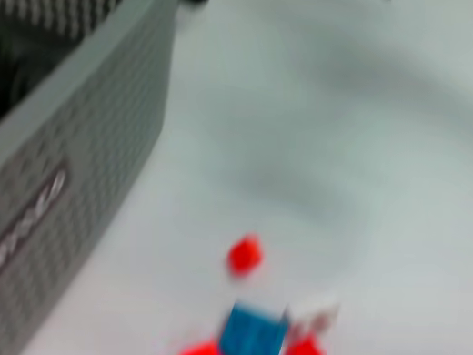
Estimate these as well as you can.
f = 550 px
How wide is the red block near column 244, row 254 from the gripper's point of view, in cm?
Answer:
Around 2.5 centimetres across.
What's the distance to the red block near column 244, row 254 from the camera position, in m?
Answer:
Roughly 0.325 metres.
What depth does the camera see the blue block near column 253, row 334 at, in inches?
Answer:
Its depth is about 11.7 inches.
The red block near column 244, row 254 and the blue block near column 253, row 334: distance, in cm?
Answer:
Roughly 4.7 centimetres.
